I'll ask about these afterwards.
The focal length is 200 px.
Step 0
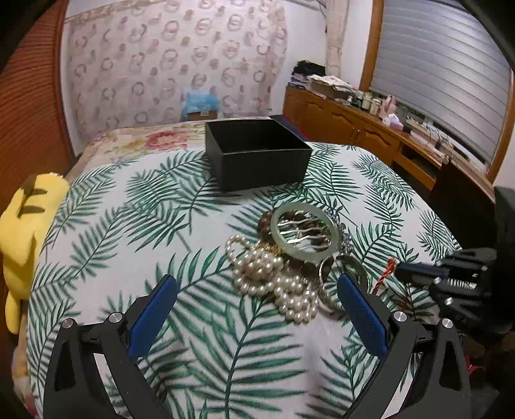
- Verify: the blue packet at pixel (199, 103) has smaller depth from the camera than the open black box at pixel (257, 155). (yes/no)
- No.
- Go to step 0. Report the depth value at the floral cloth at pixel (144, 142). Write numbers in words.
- Ninety-seven centimetres.
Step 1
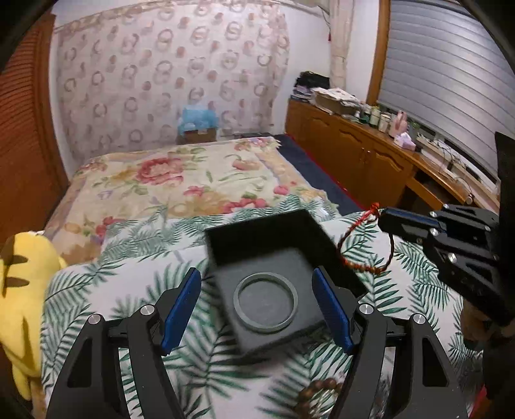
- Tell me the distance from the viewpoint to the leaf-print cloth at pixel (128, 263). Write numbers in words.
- Twenty-one centimetres.
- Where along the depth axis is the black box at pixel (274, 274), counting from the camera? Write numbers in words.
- Twenty-two centimetres.
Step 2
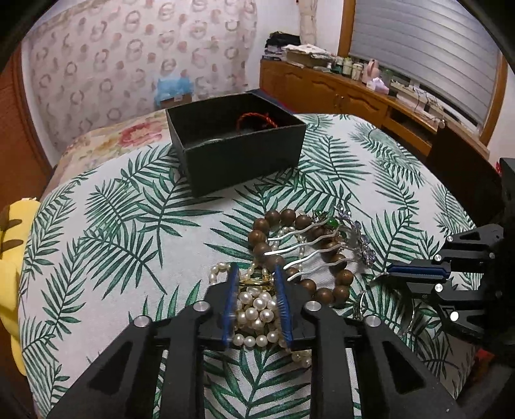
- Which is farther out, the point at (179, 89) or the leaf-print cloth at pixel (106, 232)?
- The point at (179, 89).
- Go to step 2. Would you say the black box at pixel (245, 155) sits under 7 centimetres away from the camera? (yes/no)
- No.
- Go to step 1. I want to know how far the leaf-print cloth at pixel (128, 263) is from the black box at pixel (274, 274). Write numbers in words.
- Nineteen centimetres.
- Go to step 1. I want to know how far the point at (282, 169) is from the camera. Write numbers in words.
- One hundred three centimetres.
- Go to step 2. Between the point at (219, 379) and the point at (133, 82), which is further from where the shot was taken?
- The point at (133, 82).
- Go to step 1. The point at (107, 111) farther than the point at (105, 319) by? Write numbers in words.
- One hundred five centimetres.
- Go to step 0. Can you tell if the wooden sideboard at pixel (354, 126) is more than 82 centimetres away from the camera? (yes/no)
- Yes.
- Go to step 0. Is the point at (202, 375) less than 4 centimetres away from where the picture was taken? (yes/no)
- No.
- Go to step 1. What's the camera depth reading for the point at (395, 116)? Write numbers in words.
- One hundred twenty centimetres.
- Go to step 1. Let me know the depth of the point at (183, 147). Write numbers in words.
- One hundred twelve centimetres.
